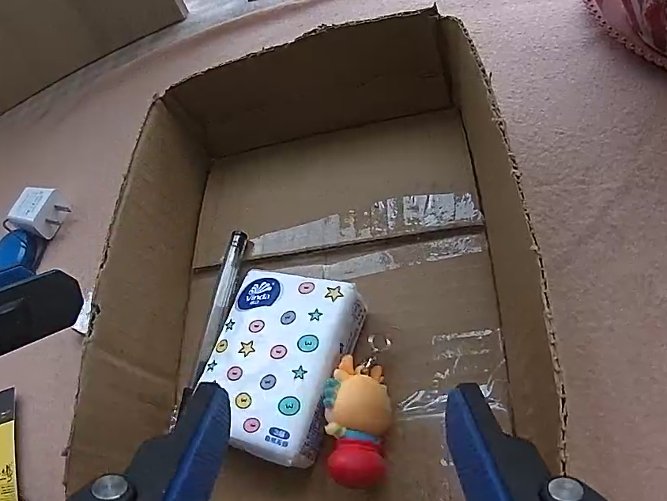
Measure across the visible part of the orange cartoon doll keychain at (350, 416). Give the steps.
Real size ~ 2.5 cm
Edges: (325, 416), (392, 416)
Apparent size = 392 - 325 = 67 px
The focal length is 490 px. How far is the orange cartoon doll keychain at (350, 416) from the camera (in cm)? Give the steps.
Distance = focal length * real size / apparent size = 490 * 2.5 / 67 = 18.3 cm
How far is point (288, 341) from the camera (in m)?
0.189
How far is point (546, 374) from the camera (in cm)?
13.0
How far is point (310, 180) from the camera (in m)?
0.262
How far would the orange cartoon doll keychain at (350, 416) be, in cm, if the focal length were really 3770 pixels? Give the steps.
Distance = focal length * real size / apparent size = 3770 * 2.5 / 67 = 140.7 cm
